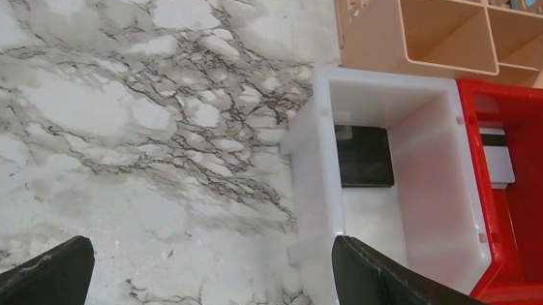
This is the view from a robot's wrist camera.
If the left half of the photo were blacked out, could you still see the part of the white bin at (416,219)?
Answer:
yes
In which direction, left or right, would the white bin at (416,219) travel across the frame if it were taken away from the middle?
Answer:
right
